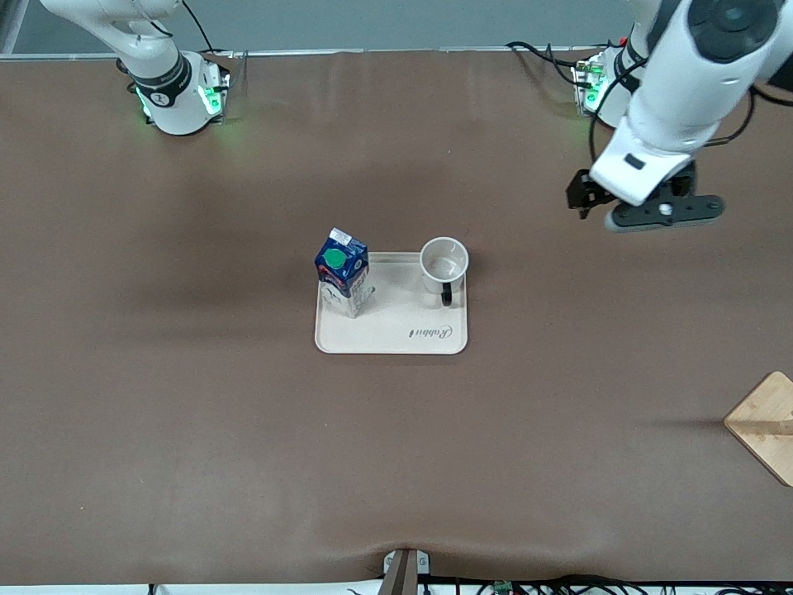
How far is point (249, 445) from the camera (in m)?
1.035
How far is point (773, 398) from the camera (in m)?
1.031
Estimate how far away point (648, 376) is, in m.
1.066
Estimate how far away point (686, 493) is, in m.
0.991
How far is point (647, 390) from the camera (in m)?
1.054
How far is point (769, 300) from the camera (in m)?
1.115
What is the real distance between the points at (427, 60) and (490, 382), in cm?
80.3
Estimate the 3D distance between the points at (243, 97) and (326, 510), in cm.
96.6
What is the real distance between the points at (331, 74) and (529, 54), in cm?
49.0
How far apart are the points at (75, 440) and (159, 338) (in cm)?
24.2
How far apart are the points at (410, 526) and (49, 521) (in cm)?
65.6
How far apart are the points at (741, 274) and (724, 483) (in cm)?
42.8
